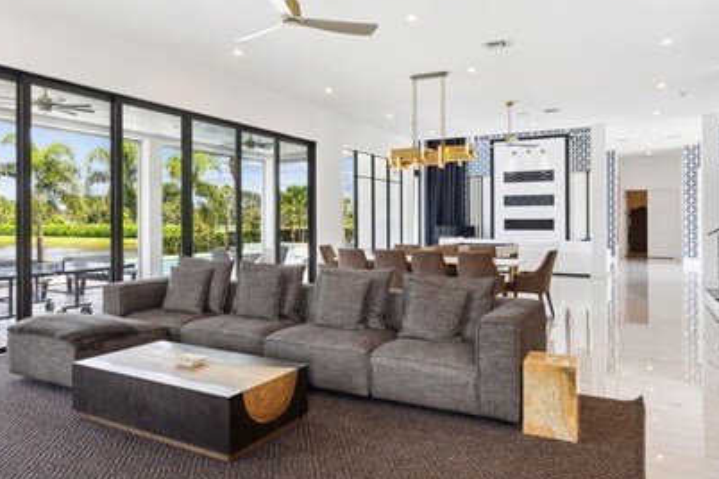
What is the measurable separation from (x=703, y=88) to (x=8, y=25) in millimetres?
9727

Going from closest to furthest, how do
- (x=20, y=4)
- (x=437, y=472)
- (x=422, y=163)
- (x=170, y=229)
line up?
(x=437, y=472) < (x=20, y=4) < (x=170, y=229) < (x=422, y=163)

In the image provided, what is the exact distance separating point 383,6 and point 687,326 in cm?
523

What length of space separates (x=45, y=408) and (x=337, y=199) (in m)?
7.48

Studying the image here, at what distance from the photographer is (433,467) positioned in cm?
294

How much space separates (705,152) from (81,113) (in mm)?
11815

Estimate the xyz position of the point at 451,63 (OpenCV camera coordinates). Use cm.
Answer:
(121, -234, 749)

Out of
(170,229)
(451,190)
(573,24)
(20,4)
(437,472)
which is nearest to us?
(437,472)

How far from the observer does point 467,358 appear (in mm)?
3703

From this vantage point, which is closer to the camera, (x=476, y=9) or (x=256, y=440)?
(x=256, y=440)

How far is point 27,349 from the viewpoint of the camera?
420 cm

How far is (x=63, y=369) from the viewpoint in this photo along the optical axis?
13.2ft

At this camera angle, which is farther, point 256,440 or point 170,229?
point 170,229

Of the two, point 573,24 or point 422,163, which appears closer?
point 573,24

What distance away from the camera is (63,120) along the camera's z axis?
5.78 m

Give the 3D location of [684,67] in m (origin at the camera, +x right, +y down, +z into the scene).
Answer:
(4.43, -2.38, 7.96)

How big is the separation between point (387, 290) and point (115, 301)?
2.48m

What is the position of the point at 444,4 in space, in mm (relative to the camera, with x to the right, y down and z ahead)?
(807, -2268, 5418)

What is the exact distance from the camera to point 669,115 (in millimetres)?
11704

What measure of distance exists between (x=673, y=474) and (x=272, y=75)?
22.0ft

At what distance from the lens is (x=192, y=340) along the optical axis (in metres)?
4.60

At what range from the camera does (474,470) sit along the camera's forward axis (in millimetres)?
2911

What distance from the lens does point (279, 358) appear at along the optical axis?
423 centimetres
